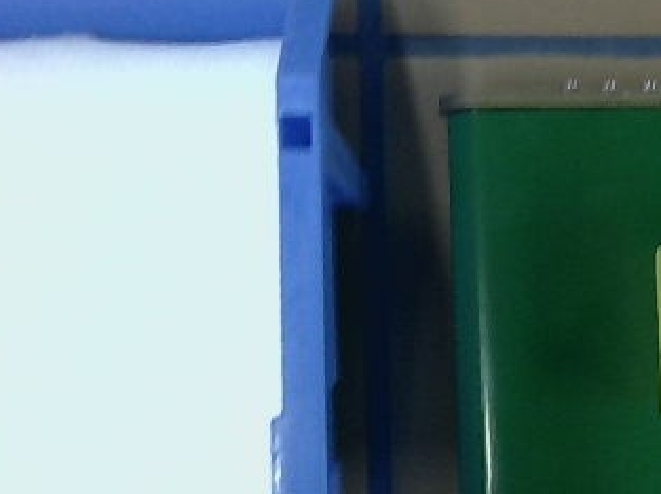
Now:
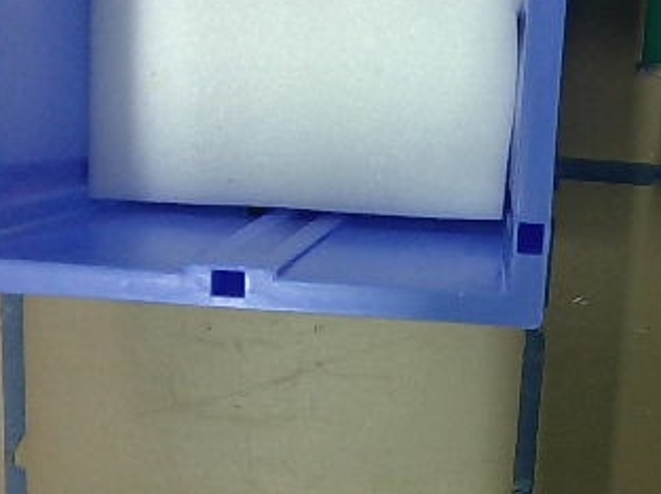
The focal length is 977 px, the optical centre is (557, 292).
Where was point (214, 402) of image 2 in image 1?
out of view
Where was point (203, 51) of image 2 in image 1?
out of view
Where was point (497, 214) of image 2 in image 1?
out of view
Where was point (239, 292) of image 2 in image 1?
out of view
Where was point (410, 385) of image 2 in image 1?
out of view
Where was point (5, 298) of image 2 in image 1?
out of view
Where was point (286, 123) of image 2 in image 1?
out of view
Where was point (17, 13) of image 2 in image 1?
out of view
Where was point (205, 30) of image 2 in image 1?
out of view
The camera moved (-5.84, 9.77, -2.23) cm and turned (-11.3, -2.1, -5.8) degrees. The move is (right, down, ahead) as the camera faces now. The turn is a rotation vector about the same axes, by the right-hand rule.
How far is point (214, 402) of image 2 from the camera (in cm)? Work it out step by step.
In image 1: out of view, so can't triangulate
Estimated depth ≈ 46.3 cm
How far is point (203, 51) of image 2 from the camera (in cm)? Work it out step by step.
In image 1: out of view, so can't triangulate
Estimated depth ≈ 39.8 cm
